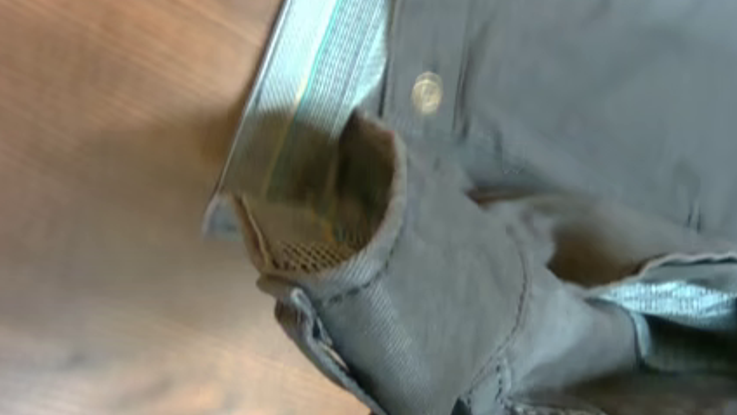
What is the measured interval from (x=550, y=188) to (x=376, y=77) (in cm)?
10.5

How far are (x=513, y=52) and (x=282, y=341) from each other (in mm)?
181

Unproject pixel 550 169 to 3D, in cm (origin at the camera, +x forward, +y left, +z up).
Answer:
(28.4, -9.4, 2.0)

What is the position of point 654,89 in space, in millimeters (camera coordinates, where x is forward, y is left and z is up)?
(298, -158, 65)

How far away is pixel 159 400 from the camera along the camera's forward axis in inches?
10.42

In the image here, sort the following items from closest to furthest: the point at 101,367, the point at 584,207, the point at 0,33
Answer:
the point at 0,33 → the point at 101,367 → the point at 584,207

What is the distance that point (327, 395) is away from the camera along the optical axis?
0.933ft

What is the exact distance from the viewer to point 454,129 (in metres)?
0.27

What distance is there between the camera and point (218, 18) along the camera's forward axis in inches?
9.84

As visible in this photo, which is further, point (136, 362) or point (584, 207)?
point (584, 207)

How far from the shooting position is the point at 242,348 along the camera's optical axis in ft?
0.89

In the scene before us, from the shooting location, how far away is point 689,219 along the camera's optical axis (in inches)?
12.11

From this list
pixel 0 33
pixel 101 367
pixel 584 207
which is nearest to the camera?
pixel 0 33

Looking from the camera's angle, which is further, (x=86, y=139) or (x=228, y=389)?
(x=228, y=389)

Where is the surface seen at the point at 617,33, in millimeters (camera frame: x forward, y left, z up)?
(290, -133, 93)

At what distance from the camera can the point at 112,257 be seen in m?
0.25

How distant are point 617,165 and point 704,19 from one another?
0.327 ft

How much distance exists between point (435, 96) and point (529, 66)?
0.05 m

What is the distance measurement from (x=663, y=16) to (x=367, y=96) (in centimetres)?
17.2

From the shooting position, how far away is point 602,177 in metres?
0.29

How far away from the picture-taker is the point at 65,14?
236 mm

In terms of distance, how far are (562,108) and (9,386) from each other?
28.3 cm

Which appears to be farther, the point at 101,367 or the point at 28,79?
the point at 101,367
